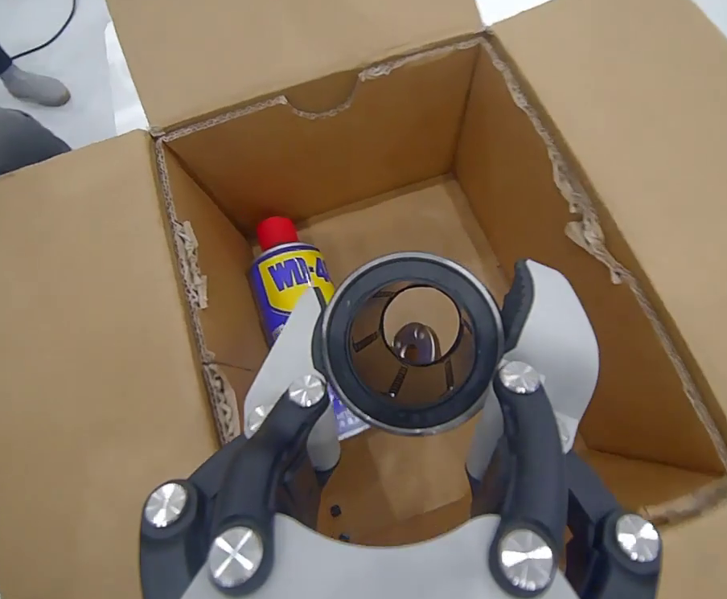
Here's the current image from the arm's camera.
From where this photo was taken, how far away is the point at column 264, row 414? Answer in a sentence.
Answer: The point at column 264, row 414 has a depth from the camera of 9.1 centimeters.
For this image, determine the depth of the point at column 625, row 67. Answer in a sentence.
Answer: From where the picture was taken, the point at column 625, row 67 is about 21.1 centimeters away.
What depth does the camera see the point at column 102, row 334 at? Answer in a sentence.
Answer: From the viewpoint of this photo, the point at column 102, row 334 is 20.6 centimeters away.
